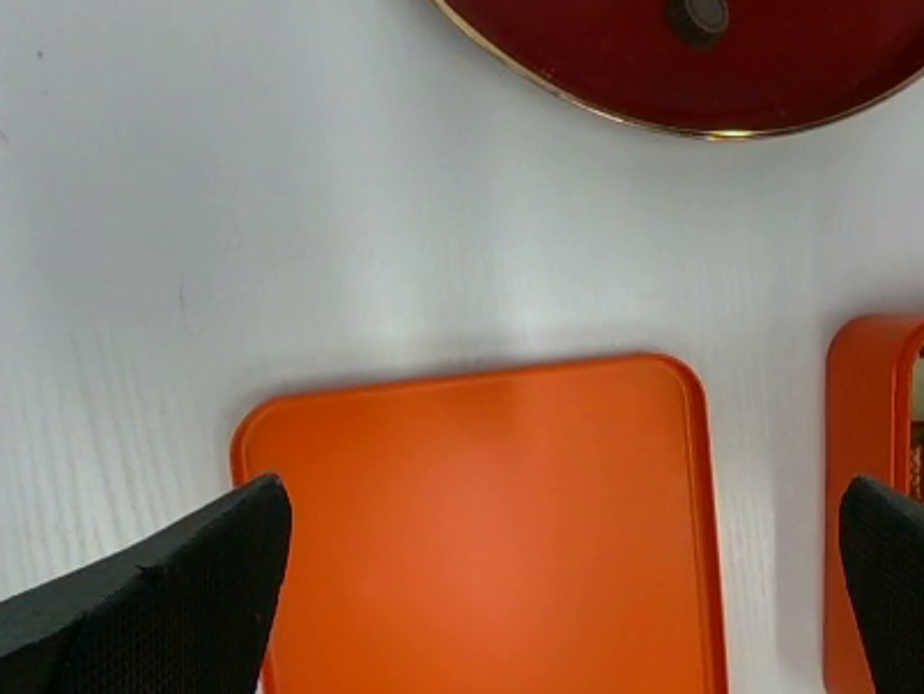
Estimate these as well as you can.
distance camera the flat orange lid located at x=479, y=591
(Unit: mm)
About 363mm from the camera.
What is the lateral distance, with direction, from the gripper tips to the flat orange lid located at x=479, y=591? (Unit: mm)
Maybe 38mm to the left.
